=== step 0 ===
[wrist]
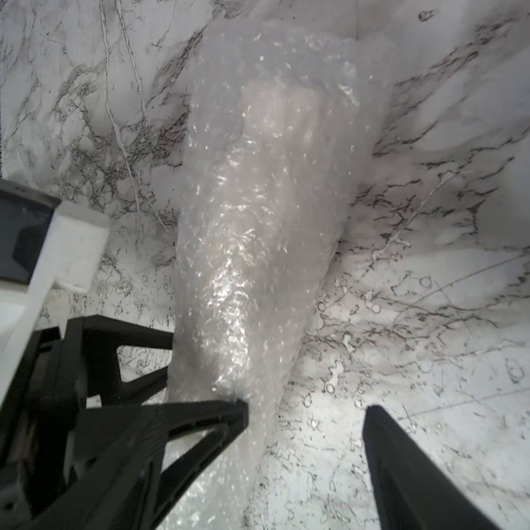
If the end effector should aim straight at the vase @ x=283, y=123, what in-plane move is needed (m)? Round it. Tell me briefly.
Roughly 0.01 m to the right and 0.08 m up.
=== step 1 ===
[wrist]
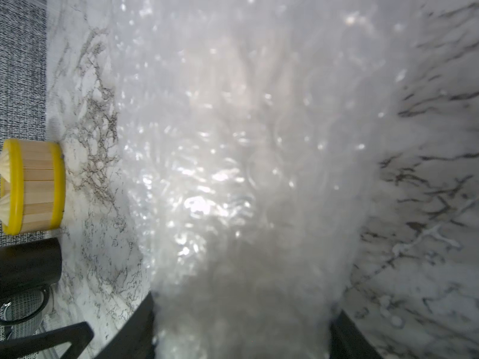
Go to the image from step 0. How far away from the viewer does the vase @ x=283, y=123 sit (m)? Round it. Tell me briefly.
0.13 m or so.
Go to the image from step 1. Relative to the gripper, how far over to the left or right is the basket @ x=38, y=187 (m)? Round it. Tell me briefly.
Around 0.34 m to the left.
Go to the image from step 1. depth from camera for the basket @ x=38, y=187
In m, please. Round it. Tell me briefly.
I'd estimate 0.34 m.
